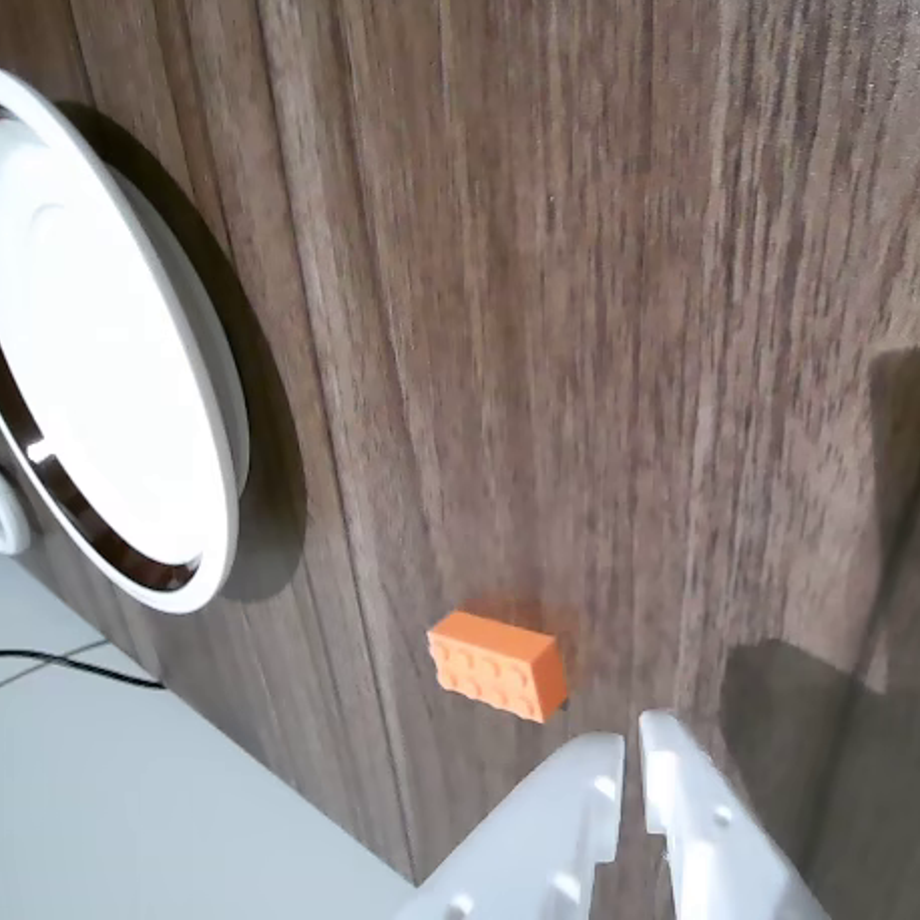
Actual length of the block, please.
Answer:
3.9 cm.
Is the block small enough across to fit a 1 cm opening? (yes/no)
Answer:
No.
Camera distance of the plate?
Answer:
25.5 cm.
